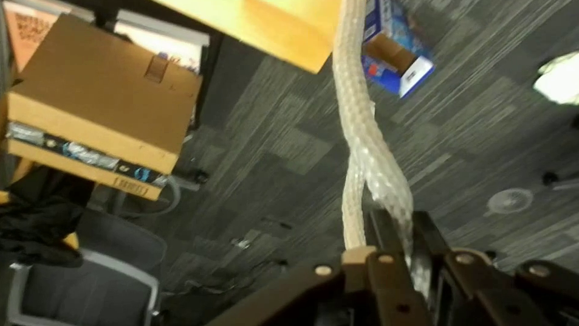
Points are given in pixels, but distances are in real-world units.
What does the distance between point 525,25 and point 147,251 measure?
5.579 ft

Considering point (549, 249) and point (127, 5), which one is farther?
point (549, 249)

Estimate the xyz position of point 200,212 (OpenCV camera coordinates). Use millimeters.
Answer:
(-543, 305, 2761)

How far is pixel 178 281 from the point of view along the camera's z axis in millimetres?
3557

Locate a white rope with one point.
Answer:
[350, 67]

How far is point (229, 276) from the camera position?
3.43 meters

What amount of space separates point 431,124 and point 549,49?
0.57 meters

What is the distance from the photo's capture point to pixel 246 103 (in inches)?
80.58

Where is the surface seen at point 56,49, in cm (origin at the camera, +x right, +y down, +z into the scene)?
(-49.4, -24.1, 99.7)

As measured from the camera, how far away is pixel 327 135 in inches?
85.58

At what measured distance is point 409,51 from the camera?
1.55 m

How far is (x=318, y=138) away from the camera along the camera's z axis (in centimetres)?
220.1

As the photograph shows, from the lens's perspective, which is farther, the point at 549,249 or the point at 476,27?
the point at 549,249

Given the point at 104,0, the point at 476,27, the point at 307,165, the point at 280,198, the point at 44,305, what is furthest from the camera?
the point at 280,198

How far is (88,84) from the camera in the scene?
990mm

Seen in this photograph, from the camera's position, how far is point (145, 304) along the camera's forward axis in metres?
1.74

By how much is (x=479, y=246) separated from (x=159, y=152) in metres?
2.55

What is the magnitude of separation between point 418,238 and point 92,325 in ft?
5.51
